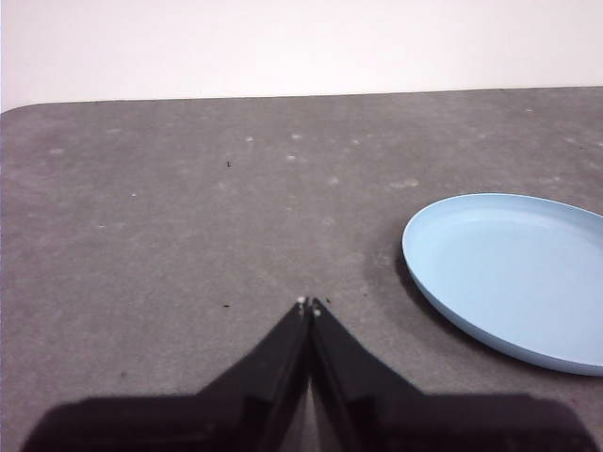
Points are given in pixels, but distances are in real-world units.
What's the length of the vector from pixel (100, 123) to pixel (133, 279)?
about 387 mm
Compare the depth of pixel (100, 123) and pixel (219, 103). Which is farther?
pixel (219, 103)
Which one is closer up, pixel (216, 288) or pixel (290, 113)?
pixel (216, 288)
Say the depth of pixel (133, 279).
about 329 mm
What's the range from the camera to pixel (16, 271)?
about 334 mm
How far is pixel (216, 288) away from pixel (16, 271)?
about 158 mm
